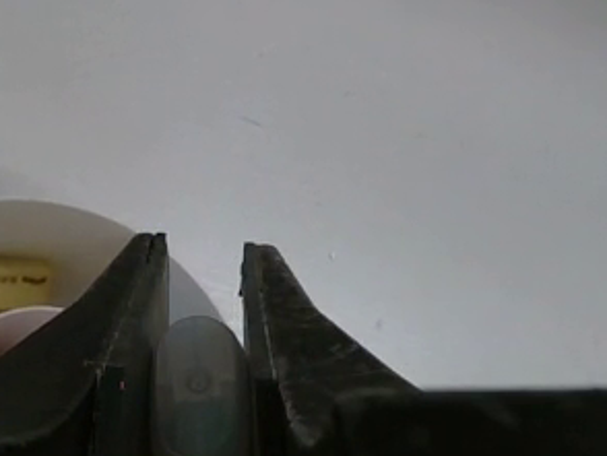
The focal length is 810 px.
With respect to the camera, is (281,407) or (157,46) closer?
(281,407)

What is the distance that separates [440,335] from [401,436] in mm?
406

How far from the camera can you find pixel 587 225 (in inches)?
20.23

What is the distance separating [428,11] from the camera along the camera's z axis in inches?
20.42

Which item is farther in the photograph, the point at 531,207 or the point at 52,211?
the point at 531,207

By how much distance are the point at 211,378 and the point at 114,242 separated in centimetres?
16.9

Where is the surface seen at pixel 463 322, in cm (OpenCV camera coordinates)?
(8.4, 5.0, 44.2)

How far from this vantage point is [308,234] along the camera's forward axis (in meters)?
0.416

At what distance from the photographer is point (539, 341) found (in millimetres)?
462

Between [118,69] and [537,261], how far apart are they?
263 mm

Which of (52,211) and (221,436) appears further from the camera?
(52,211)

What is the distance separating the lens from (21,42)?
37.8 cm

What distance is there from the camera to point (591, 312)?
0.488m

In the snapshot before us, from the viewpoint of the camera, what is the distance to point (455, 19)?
0.529 metres

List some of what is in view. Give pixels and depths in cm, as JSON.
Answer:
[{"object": "green marker", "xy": [201, 415], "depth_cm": 10.6}]

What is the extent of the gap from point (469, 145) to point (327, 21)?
0.113 m

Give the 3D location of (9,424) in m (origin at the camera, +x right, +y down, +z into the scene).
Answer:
(-0.025, 0.016, 0.067)

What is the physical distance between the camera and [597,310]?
0.491 meters
